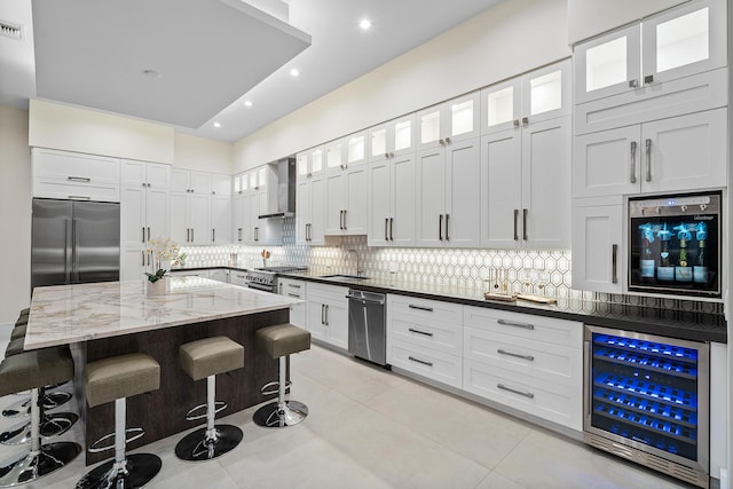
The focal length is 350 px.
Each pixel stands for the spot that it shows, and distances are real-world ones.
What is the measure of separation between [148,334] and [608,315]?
308 cm

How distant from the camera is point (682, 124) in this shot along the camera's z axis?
80.9 inches

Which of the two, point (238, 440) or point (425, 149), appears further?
point (425, 149)

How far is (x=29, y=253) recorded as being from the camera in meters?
5.24

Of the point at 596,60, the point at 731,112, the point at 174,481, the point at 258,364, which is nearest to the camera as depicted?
the point at 731,112

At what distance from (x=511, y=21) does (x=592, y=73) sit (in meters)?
0.93

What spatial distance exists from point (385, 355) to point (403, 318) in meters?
0.50

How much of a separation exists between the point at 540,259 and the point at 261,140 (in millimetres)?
5128

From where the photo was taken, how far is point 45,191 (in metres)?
5.02

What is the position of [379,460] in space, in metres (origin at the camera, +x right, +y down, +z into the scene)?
(0.08, 1.38, 2.21)

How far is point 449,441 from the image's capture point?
7.91 ft

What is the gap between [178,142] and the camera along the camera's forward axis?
21.5 ft

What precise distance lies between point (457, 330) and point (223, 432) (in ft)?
6.51

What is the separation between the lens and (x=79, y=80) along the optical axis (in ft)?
10.7

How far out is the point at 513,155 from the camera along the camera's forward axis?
2936 mm

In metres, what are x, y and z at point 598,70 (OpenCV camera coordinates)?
(1.61, -1.21, 2.41)

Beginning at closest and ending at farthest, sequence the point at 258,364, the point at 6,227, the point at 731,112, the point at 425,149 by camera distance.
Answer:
the point at 731,112, the point at 258,364, the point at 425,149, the point at 6,227

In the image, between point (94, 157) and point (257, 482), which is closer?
point (257, 482)

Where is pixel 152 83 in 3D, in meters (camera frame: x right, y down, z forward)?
(-2.05, -1.55, 3.34)

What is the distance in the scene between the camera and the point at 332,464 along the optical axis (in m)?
2.18

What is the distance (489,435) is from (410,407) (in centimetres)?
67

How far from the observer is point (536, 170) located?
2809 mm

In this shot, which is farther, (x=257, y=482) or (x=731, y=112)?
(x=257, y=482)
